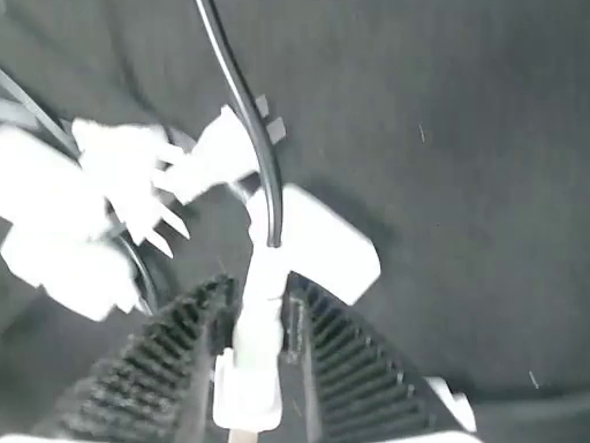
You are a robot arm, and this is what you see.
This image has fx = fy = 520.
Prompt: how far the white outlet socket at (327, 243) from the white two-prong plug at (250, 362)
No need to be exact. Reply in plain English.
Response: About 95 millimeters apart.

Prompt: How far from the camera would you say the white two-prong plug at (250, 362) is? No need to be exact. Reply in plain English.
Response: About 124 millimeters.

Prompt: the depth at the spot at (145, 224)? No need to be exact. Reply in plain English.
Response: It's roughly 233 millimeters from the lens.

Prompt: Quick one: depth of the spot at (438, 166)? No need to be exact. Reply in plain English.
Response: Estimated at 220 millimeters.

Prompt: So how far away from us is the spot at (320, 80) in this picture? No need to be exact. Reply in plain English.
Response: The camera is 214 millimeters from the spot at (320, 80).

